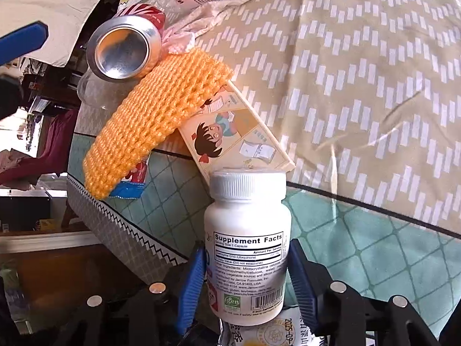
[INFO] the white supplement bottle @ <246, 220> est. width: 42 millimetres
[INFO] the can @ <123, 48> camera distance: 139 millimetres
